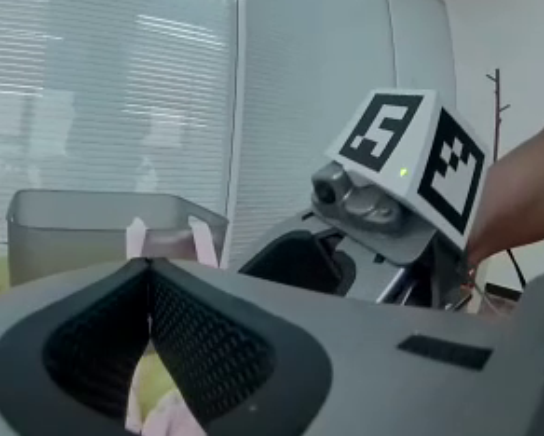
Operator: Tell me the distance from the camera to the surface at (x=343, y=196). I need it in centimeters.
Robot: 20.0
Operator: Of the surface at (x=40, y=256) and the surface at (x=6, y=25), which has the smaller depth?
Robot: surface at (x=40, y=256)
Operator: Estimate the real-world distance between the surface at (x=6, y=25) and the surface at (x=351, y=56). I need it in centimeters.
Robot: 144.9
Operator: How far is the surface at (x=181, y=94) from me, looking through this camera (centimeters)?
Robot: 81.4
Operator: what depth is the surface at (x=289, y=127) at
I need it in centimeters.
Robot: 111.9
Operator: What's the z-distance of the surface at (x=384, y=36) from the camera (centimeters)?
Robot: 144.1
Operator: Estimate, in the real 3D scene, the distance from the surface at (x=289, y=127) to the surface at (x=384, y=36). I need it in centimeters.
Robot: 91.4
